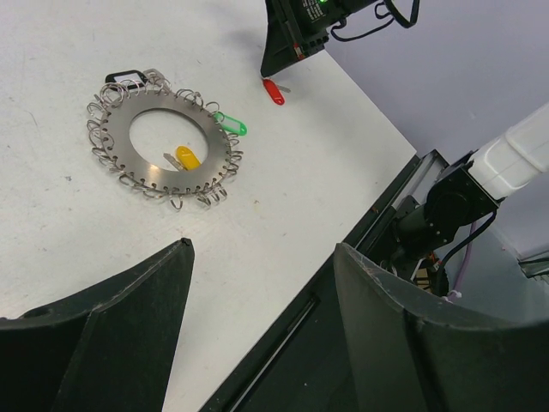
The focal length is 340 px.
Increasing the gripper's distance from the yellow key requires a lateral move to the right.
The green tag is, relative to the gripper in this image, on the left.
